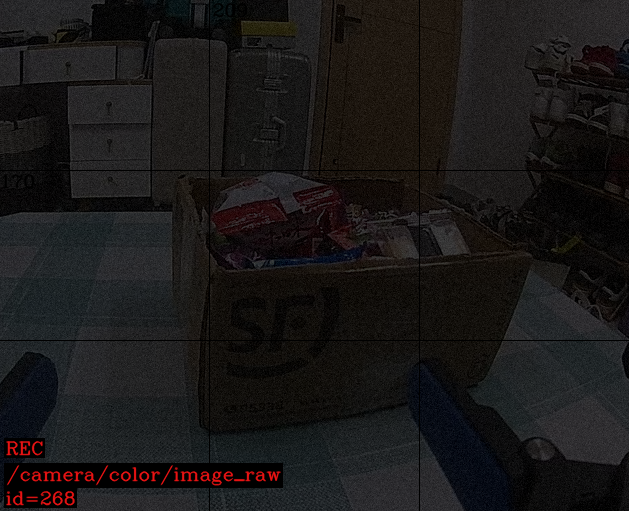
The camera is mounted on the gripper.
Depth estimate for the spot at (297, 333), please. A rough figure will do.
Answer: About 0.26 m
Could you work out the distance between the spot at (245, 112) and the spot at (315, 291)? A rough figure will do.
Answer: About 1.95 m
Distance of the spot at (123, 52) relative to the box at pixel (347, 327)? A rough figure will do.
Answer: About 2.08 m
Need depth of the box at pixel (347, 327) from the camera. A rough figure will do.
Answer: About 0.27 m
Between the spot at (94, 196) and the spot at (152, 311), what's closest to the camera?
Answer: The spot at (152, 311)
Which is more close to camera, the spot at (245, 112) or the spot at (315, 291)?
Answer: The spot at (315, 291)
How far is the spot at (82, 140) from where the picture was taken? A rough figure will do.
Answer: About 1.87 m
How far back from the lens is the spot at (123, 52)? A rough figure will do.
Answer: About 1.78 m
